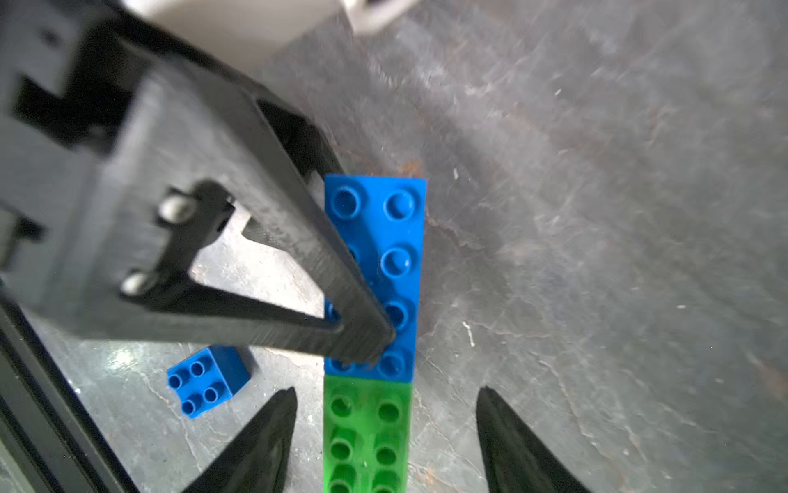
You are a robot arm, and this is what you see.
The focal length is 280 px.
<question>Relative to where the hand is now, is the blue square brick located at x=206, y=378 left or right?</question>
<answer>left</answer>
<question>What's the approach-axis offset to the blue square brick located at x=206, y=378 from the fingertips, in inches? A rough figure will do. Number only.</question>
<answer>2</answer>
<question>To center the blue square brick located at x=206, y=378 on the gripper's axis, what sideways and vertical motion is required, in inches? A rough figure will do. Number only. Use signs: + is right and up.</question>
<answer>[-4, -2]</answer>
